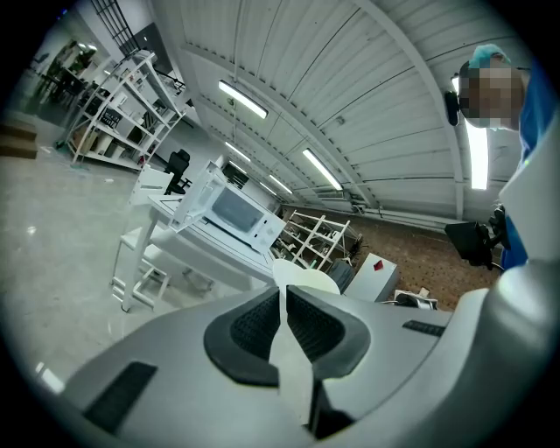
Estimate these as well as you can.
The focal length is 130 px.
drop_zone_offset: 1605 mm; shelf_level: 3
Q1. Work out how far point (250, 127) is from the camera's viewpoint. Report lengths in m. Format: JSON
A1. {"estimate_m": 3.19}

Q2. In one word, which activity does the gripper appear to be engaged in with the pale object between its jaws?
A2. Holding

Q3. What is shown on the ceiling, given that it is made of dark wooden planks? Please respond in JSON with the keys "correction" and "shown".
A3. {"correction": "The ceiling is not dark wood; it is pale and ribbed.", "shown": "bright elongated lights"}

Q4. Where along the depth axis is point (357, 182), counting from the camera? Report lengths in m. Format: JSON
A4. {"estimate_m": 2.52}

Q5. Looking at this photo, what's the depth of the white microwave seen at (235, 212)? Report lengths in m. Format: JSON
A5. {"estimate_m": 0.81}

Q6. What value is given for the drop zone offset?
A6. The drop zone offset is 1605 mm.

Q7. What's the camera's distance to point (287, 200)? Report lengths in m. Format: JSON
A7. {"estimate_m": 4.84}

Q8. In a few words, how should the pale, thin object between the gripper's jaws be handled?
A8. Grip it gently but securely.

